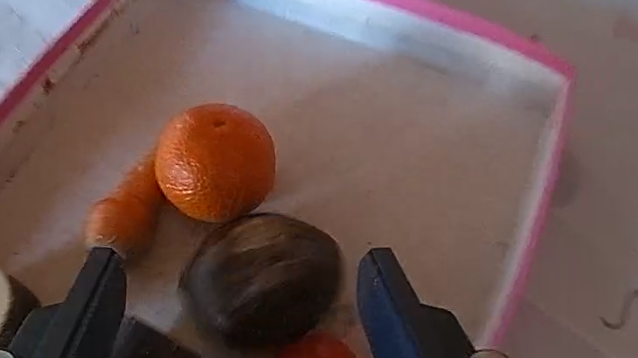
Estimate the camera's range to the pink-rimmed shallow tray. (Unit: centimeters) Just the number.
19.6
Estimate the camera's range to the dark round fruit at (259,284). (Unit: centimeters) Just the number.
14.2
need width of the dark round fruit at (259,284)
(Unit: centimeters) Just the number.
4.1
